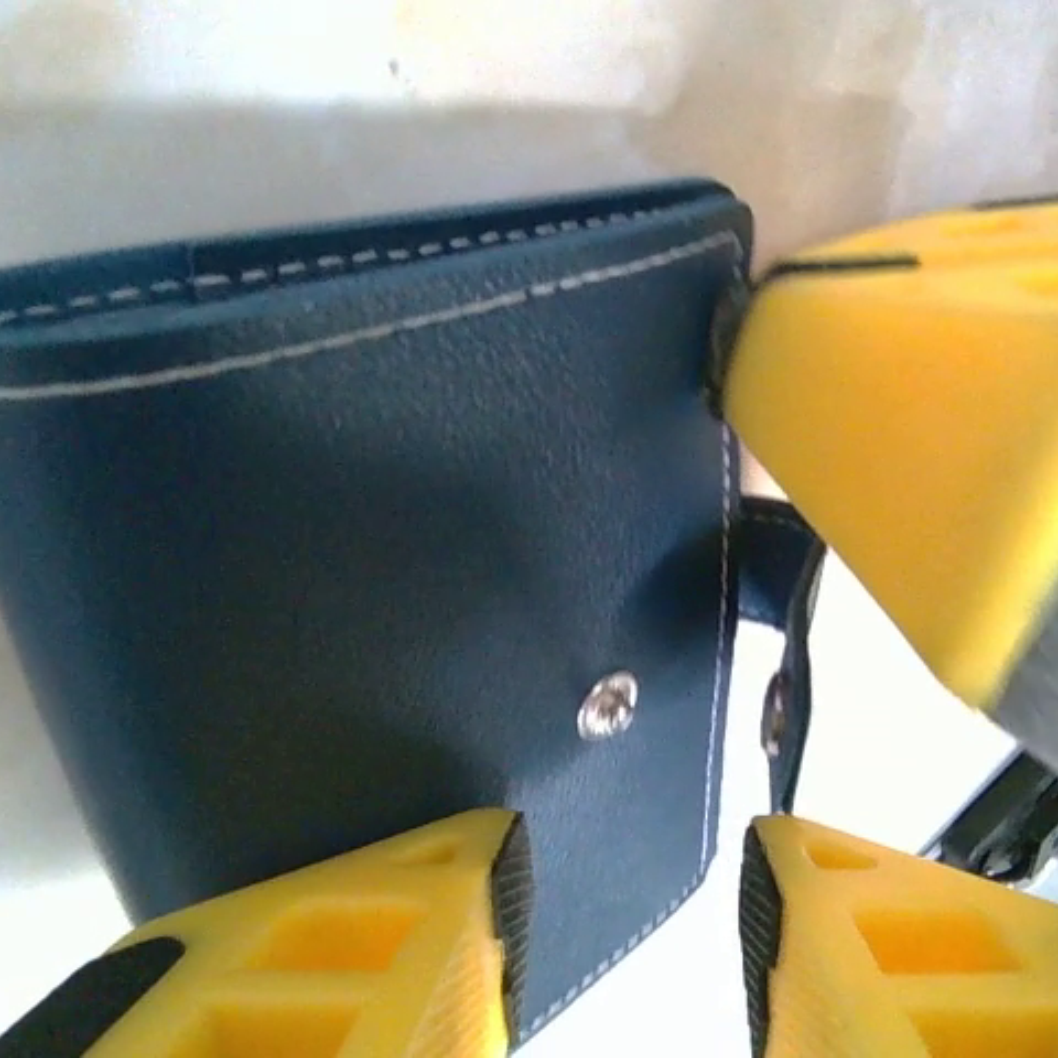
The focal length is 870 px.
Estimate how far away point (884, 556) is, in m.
0.078
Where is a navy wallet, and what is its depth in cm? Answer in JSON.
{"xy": [336, 552], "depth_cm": 7.0}
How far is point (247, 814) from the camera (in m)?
0.074
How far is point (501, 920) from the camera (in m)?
0.079
